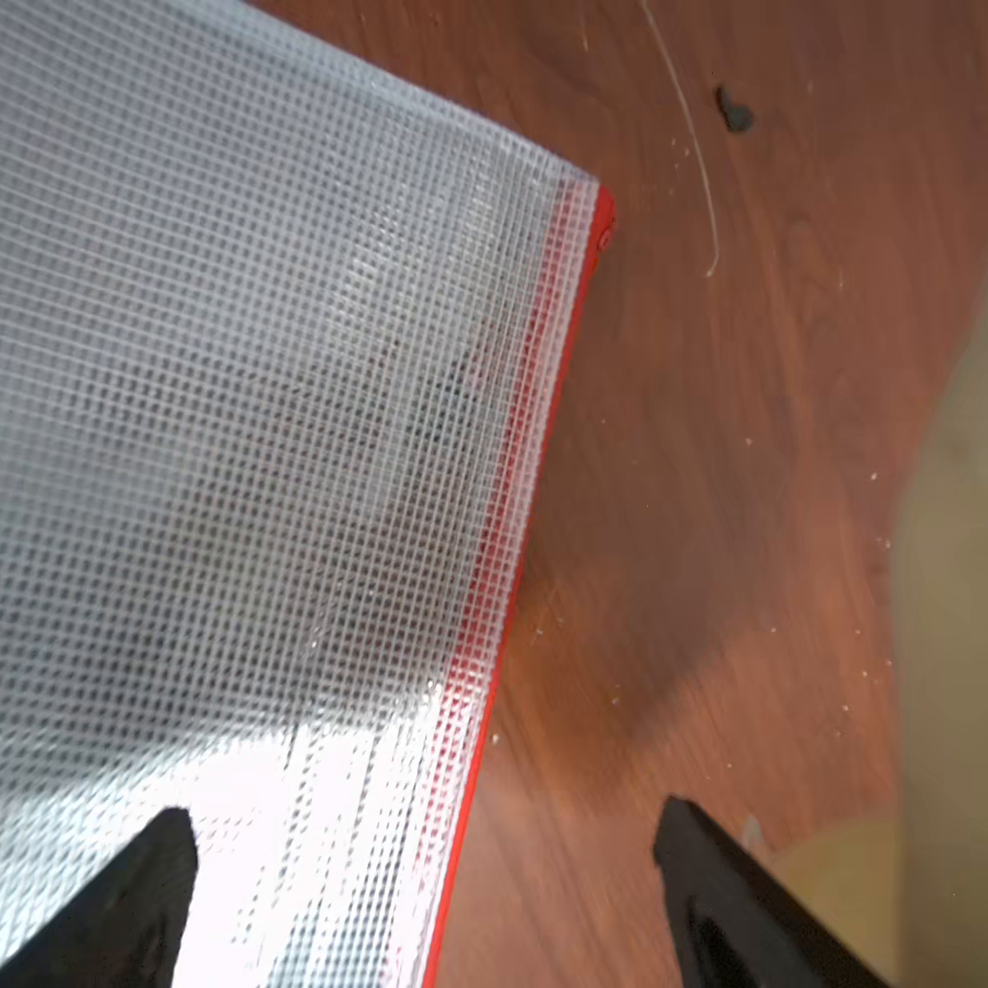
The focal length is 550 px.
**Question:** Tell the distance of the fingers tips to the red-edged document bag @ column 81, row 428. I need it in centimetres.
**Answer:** I estimate 10.8cm.

